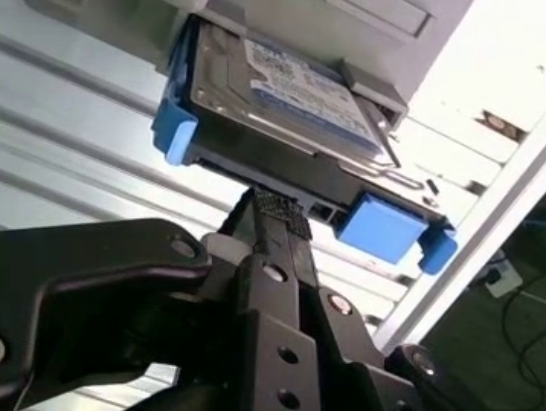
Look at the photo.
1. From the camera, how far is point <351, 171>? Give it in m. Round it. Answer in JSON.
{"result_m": 0.21}
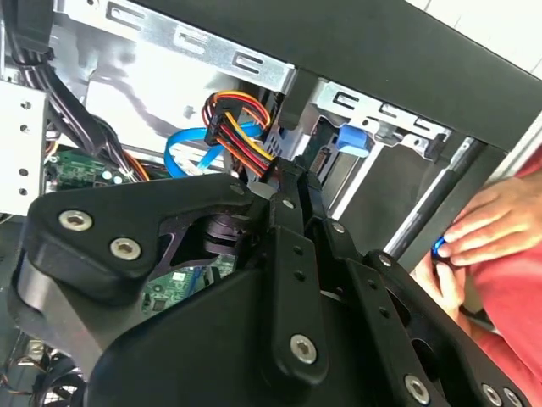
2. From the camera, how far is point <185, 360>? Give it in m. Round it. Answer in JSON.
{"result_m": 0.06}
